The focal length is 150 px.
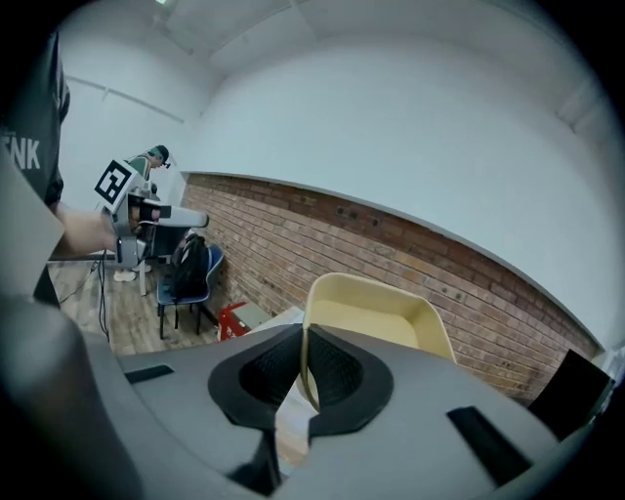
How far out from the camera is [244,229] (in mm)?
1092

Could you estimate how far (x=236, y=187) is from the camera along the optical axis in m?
1.157

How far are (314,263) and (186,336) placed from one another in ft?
5.252

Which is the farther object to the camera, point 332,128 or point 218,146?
point 218,146

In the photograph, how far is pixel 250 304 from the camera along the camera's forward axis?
100.9 cm

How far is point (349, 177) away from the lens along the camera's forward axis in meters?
0.636

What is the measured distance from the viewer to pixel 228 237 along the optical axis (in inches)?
46.33

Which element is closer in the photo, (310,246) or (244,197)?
(310,246)

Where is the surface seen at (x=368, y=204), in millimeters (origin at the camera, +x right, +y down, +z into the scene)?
(269, -210, 642)

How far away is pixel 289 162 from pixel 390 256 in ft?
2.439

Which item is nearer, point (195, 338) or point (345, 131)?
point (345, 131)

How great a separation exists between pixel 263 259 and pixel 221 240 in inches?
21.41

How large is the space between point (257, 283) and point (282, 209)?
0.556m

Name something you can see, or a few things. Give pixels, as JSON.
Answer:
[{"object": "container", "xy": [380, 316]}]

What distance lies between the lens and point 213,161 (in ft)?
3.643

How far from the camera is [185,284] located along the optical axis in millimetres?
949

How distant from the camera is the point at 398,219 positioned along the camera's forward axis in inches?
26.23

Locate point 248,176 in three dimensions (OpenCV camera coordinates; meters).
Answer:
(-0.432, -0.514, 0.925)
